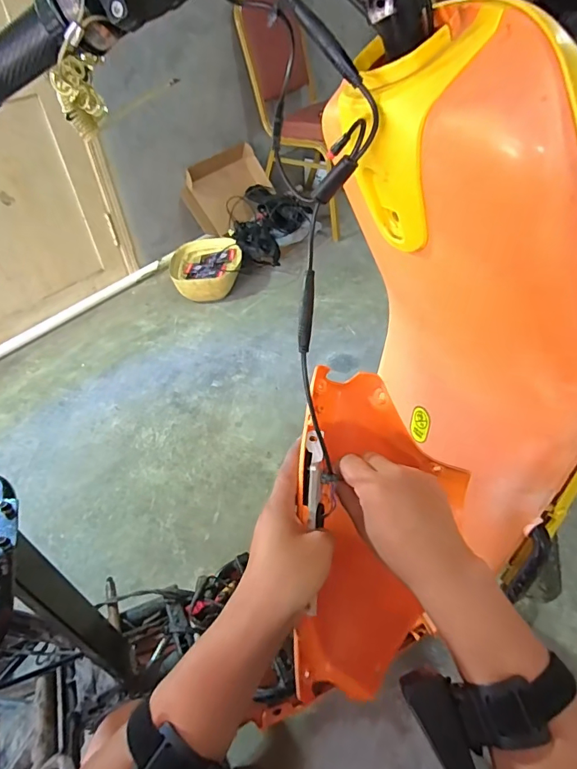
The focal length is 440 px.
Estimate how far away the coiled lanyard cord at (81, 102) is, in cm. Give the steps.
Edge pixels: (75, 52), (87, 141)
True size ≈ 8.4 cm
Apparent size = √((87 - 75)² + (141 - 52)²) = 90 px
Depth = focal length × true size / apparent size = 440 × 8.4 / 90 = 41.1 cm
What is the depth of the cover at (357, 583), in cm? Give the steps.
Edge pixels: (377, 376), (357, 700)
True size ≈ 30.7 cm
Apparent size = √((377 - 357)² + (700 - 376)²) = 325 px
Depth = focal length × true size / apparent size = 440 × 30.7 / 325 = 41.6 cm
